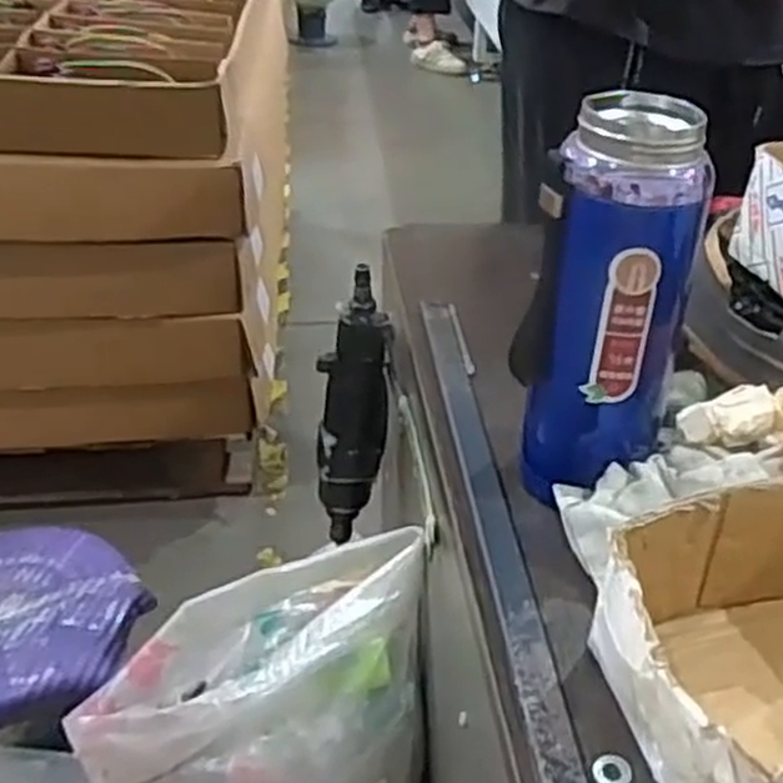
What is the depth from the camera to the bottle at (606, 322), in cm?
50.7
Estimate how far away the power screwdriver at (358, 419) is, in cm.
74.2
